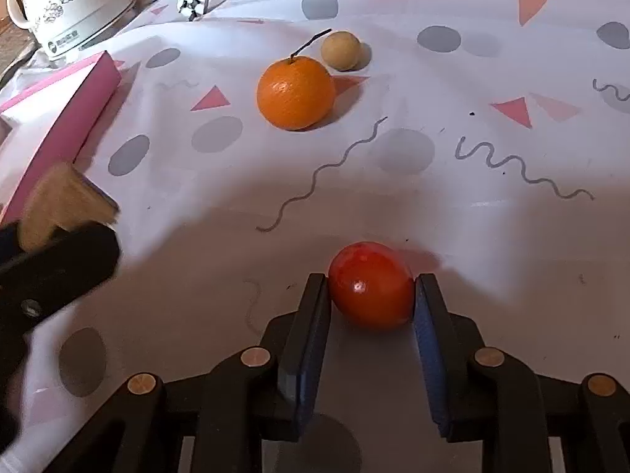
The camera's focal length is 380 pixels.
<question>What does the red tomato measure across?
A) 0.7 centimetres
B) 1.3 centimetres
C) 2.6 centimetres
D) 5.3 centimetres</question>
<answer>C</answer>
<question>How far away from the viewer does the small pale fruit at (339, 51) sit?
A) 22.2 centimetres
B) 12.1 centimetres
C) 40.9 centimetres</question>
<answer>A</answer>
<question>I need to know which is nearer the camera, the red tomato or the patterned white desk cloth.
A) the red tomato
B) the patterned white desk cloth</question>
<answer>A</answer>
